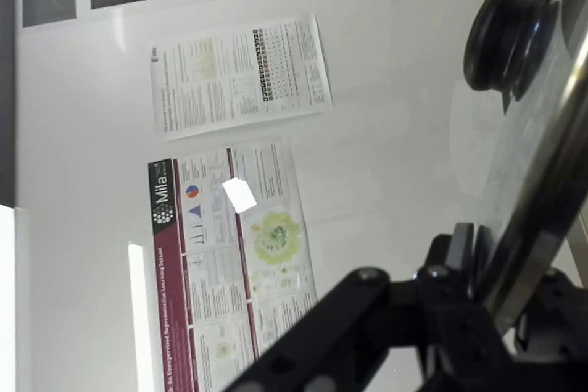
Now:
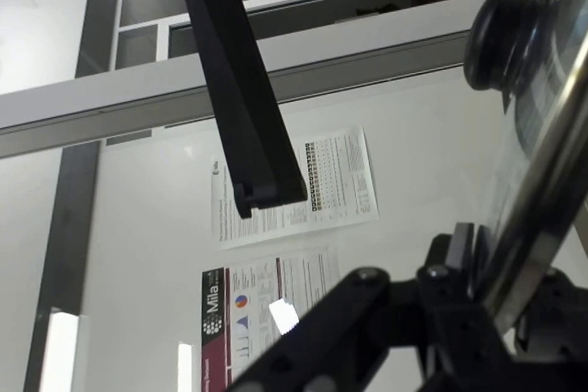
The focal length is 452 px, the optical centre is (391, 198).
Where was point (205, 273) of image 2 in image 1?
[151, 164]
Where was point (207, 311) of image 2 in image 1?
[156, 201]
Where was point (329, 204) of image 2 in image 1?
[281, 94]
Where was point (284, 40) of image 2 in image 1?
out of view
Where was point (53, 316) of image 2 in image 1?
out of view
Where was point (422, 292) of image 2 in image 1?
on the gripper
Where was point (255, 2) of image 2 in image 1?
out of view
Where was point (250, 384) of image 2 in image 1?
on the gripper
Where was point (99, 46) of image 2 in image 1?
out of view
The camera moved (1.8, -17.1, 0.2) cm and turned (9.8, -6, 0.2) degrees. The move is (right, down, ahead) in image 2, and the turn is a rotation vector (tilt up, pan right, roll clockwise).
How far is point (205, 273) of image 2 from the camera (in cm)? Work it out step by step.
In image 1: (151, 164)
Lens distortion: small
With the camera's turn undone = (151, 164) rotated by (-9.8, 6, -0.2) degrees = (208, 242)
Disparity in y = 242 − 273 = -31 px
Pixels from centre = 242 − 198 = 44 px
Depth = (focal length × move down − pixels from centre × move ahead) / disparity = (452 × (-17.1) − 44 × 0.2) / (-31) = (-7729.2 − 8.8) / (-31) = -7738 / (-31) = 249.6 cm
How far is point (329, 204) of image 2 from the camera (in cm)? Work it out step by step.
In image 1: (281, 94)
Lens distortion: small
With the camera's turn undone = (281, 94) rotated by (-9.8, 6, -0.2) degrees = (332, 175)
Disparity in y = 175 − 204 = -29 px
Pixels from centre = 175 − 198 = -23 px
Depth = (focal length × move down − pixels from centre × move ahead) / disparity = (452 × (-17.1) − (-23) × 0.2) / (-29) = (-7729.2 − (-4.6)) / (-29) = -7724.6 / (-29) = 266.4 cm
